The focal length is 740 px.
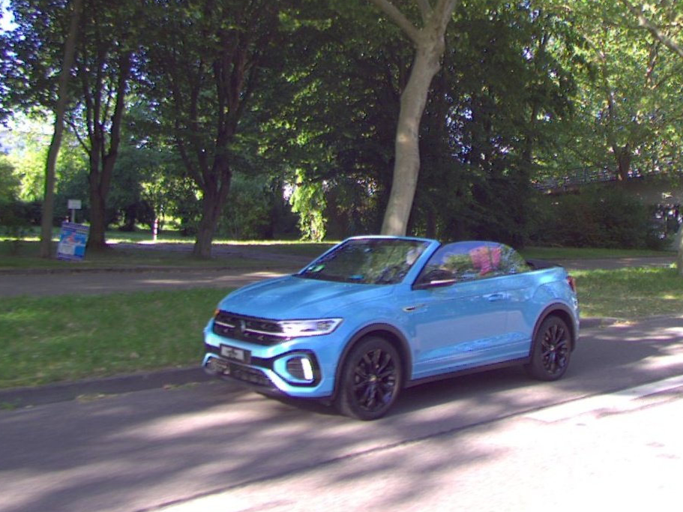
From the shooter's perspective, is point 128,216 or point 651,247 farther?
point 128,216

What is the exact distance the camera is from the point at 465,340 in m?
6.87

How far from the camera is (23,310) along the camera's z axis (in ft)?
29.9

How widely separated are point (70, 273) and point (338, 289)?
32.6ft

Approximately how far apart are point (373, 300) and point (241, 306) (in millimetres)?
1192

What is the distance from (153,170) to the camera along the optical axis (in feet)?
168

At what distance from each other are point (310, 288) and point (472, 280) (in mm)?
1590

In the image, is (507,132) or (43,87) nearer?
(43,87)

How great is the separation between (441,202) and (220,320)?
1748 centimetres

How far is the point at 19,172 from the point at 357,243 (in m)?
67.9

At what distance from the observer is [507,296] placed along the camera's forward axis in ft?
23.8

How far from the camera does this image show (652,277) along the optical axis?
62.7ft

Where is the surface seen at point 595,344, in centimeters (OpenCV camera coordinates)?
(344, 115, 1025)

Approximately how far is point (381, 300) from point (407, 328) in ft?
1.09

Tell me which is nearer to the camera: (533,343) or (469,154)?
(533,343)

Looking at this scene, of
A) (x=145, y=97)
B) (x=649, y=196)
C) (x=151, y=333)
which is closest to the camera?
(x=151, y=333)

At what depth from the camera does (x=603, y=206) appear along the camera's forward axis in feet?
128

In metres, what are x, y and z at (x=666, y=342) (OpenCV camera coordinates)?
(4.58, 1.16, 10.71)

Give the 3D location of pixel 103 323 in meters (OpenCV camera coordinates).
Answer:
(-2.86, 0.78, 8.88)

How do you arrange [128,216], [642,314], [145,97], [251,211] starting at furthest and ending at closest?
[128,216] → [251,211] → [145,97] → [642,314]

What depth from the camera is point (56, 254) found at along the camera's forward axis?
1722cm

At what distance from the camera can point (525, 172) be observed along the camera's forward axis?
2828 cm

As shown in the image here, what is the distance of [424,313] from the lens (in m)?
6.49
